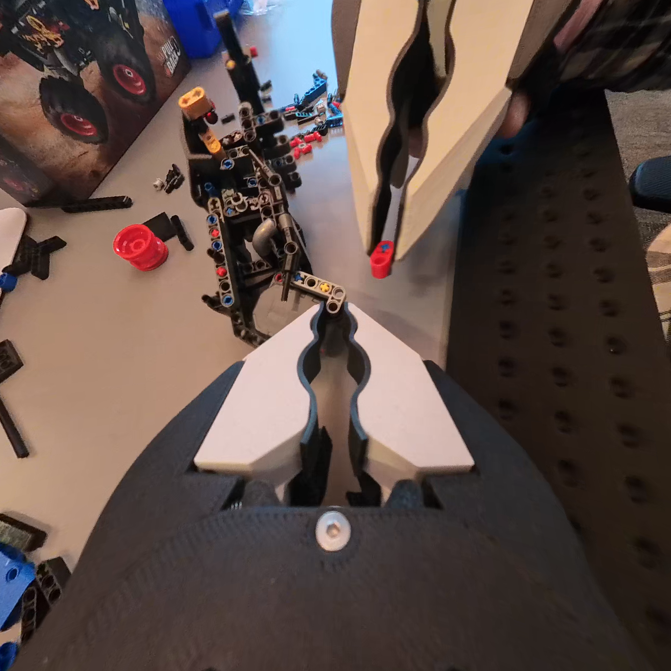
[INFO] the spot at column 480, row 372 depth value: 146 millimeters.
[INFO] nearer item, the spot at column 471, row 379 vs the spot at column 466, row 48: The spot at column 466, row 48.
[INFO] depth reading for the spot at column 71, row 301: 230 millimeters.
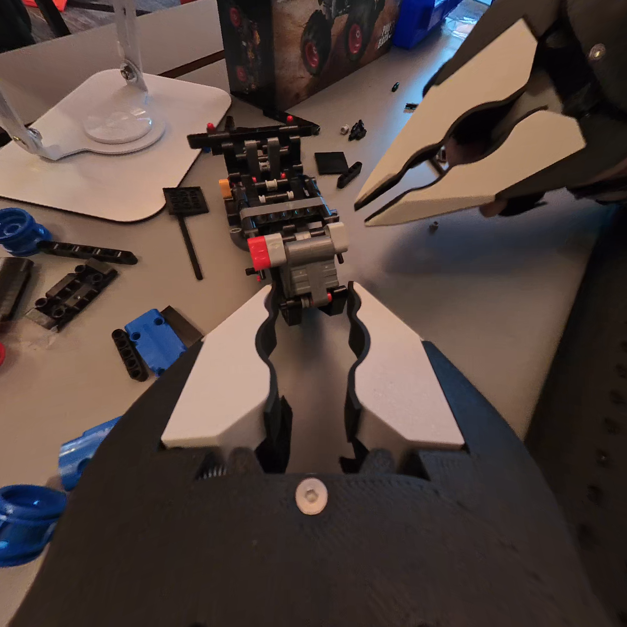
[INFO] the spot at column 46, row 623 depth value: 39 millimeters.
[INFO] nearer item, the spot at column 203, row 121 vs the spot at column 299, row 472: The spot at column 299, row 472.
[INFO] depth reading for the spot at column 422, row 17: 378 millimeters.
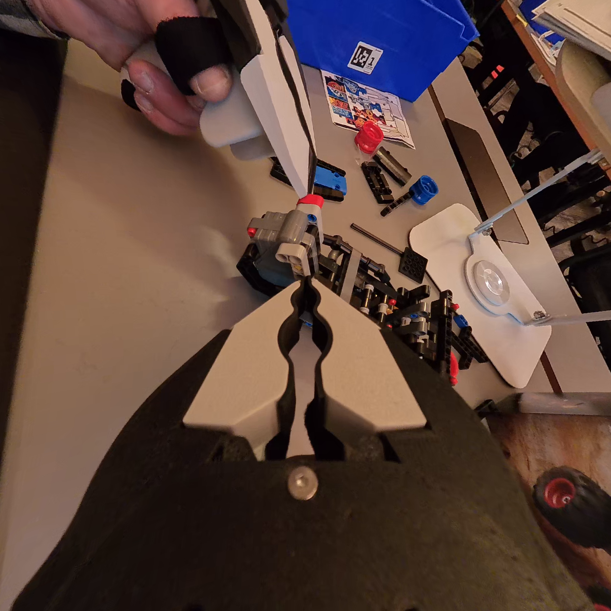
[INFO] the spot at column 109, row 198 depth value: 187 millimeters.
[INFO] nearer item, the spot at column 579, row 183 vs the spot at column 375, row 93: The spot at column 375, row 93.
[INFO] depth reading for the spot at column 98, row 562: 40 millimeters.
